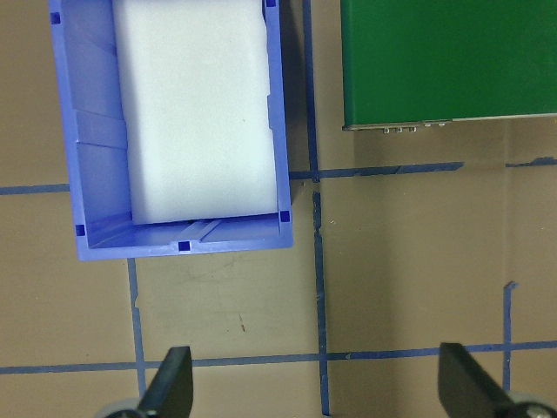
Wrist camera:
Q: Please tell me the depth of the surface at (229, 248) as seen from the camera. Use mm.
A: 372 mm
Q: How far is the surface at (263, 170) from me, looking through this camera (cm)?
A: 46.9 cm
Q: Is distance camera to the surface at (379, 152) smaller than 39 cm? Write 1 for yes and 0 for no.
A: 0
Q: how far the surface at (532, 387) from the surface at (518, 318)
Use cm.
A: 9.8 cm
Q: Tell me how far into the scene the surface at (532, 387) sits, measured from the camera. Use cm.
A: 52.7 cm
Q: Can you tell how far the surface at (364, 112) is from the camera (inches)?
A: 16.7 in
